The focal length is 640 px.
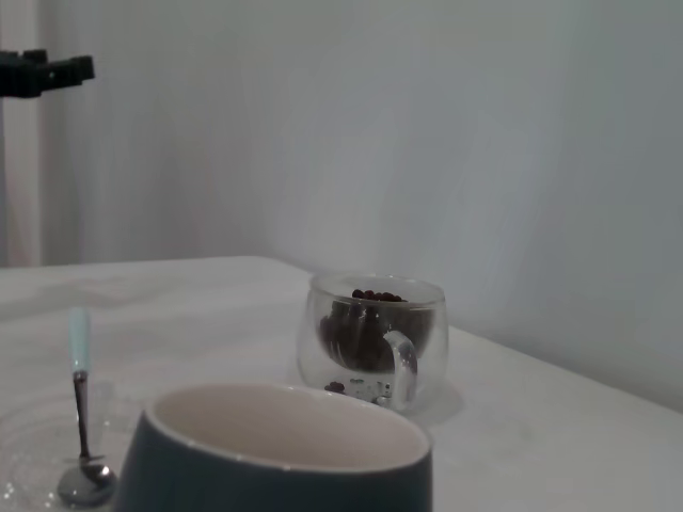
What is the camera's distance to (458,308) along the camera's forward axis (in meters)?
0.59

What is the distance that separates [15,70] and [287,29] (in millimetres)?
377

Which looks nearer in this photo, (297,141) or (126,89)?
(297,141)

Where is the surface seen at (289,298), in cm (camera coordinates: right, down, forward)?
(-5.7, 3.9, 62.4)

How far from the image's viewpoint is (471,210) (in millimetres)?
571

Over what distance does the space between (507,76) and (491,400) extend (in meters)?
0.27

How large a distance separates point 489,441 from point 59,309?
358 mm

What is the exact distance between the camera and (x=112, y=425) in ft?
1.11

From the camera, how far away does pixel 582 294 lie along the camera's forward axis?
50.2cm

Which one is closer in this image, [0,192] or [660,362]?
[660,362]

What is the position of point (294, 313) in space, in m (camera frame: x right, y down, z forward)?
(-0.049, 0.050, 0.576)

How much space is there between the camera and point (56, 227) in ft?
4.38

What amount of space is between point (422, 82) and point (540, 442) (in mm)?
351

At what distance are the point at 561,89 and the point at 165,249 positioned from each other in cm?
68.1

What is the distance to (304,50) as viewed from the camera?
28.02 inches

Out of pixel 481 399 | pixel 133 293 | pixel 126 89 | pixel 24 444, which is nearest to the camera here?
pixel 24 444

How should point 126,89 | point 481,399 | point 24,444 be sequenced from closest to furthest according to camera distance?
point 24,444 → point 481,399 → point 126,89

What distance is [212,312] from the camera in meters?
0.56

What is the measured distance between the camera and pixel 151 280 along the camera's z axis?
0.65 metres

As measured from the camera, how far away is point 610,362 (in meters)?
0.49

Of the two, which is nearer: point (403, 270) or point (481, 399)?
point (481, 399)

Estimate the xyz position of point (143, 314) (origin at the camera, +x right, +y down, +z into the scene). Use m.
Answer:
(-0.170, 0.047, 0.539)

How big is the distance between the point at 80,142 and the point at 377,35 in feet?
2.51
